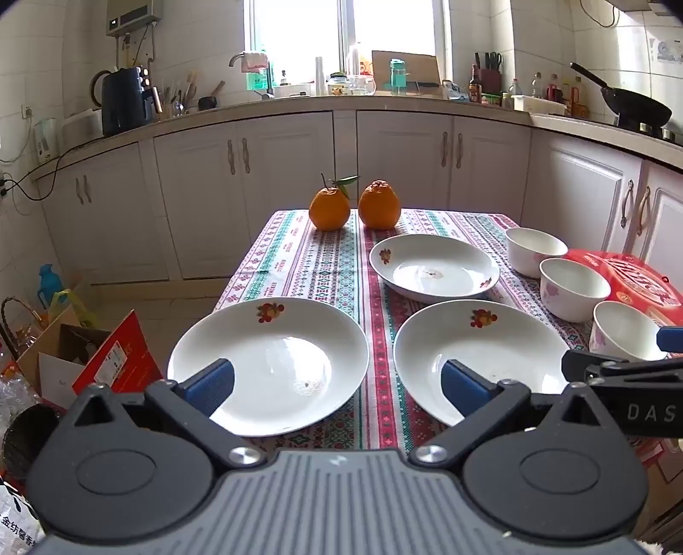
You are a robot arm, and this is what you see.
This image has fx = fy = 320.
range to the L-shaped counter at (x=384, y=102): 1003mm
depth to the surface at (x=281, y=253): 517mm
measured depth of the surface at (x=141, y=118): 1043mm
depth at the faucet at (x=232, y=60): 1118mm
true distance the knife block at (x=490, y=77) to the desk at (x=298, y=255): 1525mm
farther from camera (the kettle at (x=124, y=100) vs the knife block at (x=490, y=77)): The knife block
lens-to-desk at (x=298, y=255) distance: 508mm
